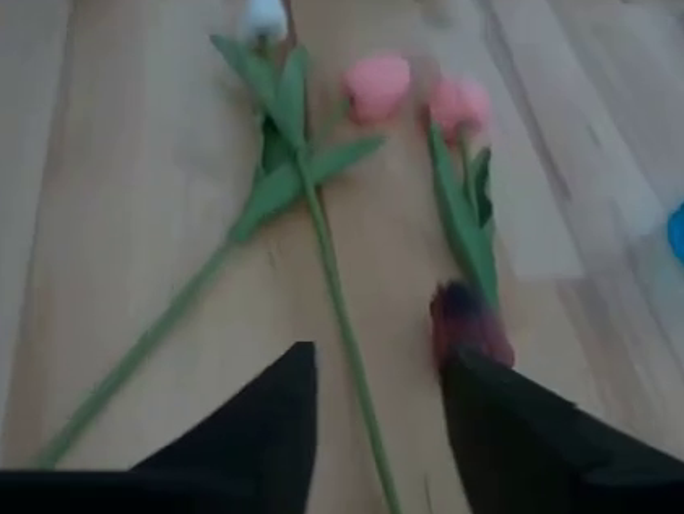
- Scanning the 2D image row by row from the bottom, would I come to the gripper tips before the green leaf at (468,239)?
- Yes.
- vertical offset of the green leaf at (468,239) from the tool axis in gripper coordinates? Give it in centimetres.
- The TCP, moving up or down in the end effector's frame to center on the green leaf at (468,239), needs to go 2.1 cm down.
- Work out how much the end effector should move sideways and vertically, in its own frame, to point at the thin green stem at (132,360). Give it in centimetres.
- Move the gripper 9.3 cm left and 5.3 cm down.
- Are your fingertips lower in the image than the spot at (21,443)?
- No.
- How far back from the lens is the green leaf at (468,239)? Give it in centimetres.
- Approximately 26.0 cm.
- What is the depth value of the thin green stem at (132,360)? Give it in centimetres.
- Around 21.4 cm.
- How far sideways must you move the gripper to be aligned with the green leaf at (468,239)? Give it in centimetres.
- Something like 5.5 cm right.
